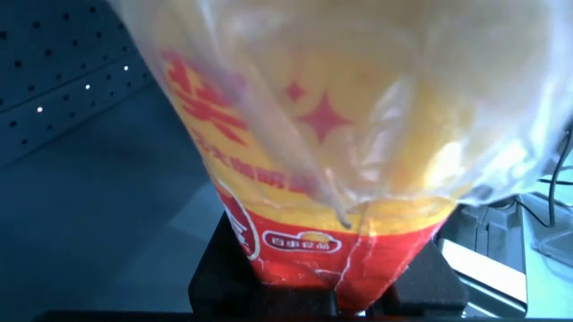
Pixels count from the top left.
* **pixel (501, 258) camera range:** 43 cm
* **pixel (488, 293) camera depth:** 40 cm
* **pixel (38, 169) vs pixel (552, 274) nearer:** pixel (38, 169)
